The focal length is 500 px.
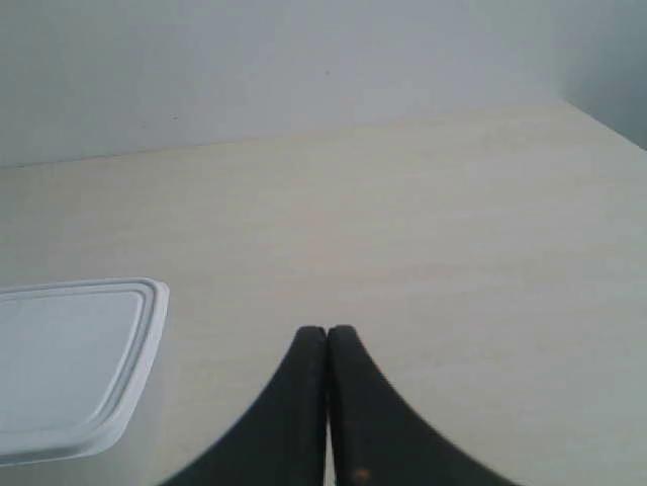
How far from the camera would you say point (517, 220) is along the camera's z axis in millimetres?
468

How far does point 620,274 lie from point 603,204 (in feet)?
0.358

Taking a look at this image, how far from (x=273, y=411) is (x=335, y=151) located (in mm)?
559

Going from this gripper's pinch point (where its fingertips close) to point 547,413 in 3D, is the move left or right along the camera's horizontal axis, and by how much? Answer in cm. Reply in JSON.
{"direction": "right", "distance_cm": 13.2}

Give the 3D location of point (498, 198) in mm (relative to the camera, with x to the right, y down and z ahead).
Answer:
(178, -26, 503)

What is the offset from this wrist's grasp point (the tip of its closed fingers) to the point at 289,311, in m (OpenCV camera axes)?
(-0.027, 0.034, 0.269)

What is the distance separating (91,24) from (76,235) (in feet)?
0.862

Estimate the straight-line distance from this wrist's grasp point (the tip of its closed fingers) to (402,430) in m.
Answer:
0.048

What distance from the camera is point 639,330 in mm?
347

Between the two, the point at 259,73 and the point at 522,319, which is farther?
the point at 259,73

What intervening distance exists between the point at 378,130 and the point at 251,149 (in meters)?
0.172

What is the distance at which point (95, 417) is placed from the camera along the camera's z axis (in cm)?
26.7

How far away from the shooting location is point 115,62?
0.623 m

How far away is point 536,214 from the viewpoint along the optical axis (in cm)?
47.6

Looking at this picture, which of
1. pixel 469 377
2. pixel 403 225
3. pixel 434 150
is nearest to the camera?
pixel 469 377

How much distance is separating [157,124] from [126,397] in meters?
0.471

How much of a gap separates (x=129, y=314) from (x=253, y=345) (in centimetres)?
8.8

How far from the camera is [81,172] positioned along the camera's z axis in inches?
25.15

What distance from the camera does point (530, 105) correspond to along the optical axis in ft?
2.291

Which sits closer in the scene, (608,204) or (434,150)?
(608,204)

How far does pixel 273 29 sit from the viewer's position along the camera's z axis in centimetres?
61.2

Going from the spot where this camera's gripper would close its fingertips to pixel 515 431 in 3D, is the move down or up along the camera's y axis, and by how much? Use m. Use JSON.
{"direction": "down", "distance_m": 0.086}

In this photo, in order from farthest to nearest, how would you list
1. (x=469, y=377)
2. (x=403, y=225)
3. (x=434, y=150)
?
1. (x=434, y=150)
2. (x=403, y=225)
3. (x=469, y=377)

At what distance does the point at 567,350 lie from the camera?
13.27 inches

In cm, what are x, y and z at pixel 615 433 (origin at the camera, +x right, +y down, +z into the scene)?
(16.6, 11.9, 28.5)

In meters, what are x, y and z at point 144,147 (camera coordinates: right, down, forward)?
(-0.244, -0.106, 0.687)
